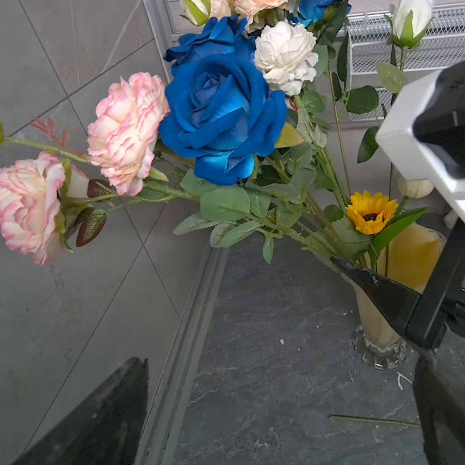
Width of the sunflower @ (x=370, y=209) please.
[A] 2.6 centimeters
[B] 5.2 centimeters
B
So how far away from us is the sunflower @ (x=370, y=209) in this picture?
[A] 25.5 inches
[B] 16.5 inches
B
